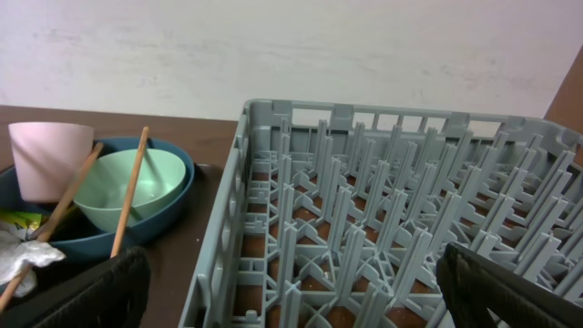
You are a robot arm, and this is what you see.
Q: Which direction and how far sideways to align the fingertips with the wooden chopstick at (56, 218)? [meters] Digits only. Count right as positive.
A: -0.207
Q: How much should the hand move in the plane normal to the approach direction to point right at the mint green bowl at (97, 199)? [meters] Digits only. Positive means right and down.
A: (-0.225, 0.111)
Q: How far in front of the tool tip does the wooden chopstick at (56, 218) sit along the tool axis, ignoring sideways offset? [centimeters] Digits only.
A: 14.2
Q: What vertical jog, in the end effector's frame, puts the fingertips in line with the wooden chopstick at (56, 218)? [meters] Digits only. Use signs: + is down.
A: 0.081
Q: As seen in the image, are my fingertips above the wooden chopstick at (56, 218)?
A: no
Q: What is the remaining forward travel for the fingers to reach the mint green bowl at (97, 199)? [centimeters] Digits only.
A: 22.1
